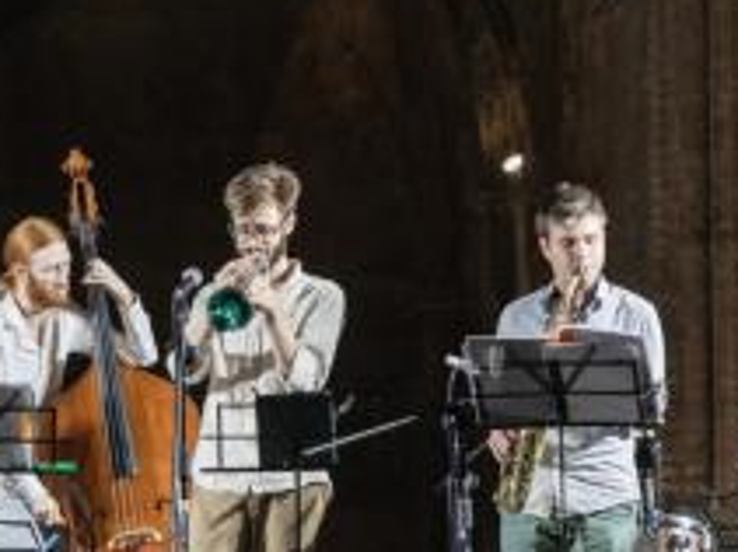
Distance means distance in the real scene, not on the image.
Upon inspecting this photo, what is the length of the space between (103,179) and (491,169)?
371 cm

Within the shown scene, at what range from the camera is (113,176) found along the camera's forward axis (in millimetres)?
26894

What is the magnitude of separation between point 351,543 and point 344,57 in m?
4.00

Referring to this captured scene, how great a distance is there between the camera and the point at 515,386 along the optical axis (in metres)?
9.65

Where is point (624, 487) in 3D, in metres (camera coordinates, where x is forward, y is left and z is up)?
(10.24, -0.79, -0.66)

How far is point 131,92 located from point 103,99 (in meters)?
0.24

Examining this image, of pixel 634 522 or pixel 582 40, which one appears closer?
pixel 634 522

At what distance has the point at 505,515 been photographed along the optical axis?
10.3 meters

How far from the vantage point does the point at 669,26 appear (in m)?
15.9

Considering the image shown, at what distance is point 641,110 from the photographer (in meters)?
16.1

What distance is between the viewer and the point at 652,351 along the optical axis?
33.7 feet

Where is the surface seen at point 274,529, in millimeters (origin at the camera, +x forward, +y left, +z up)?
(10437, 301, -811)

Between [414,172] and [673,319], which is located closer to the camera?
[673,319]

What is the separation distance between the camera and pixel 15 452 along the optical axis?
9.88 m

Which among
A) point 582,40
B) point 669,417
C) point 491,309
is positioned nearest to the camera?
point 669,417

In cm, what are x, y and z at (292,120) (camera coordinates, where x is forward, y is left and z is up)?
(2700, 63, 128)

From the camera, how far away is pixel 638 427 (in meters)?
9.67

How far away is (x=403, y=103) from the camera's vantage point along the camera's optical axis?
2669cm

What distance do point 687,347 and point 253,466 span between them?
5.61 metres

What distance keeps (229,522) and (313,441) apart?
0.85m

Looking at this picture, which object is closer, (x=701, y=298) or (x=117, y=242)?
(x=701, y=298)

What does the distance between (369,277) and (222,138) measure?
67.0 inches

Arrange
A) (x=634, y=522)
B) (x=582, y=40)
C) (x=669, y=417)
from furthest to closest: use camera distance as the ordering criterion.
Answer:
(x=582, y=40) > (x=669, y=417) > (x=634, y=522)
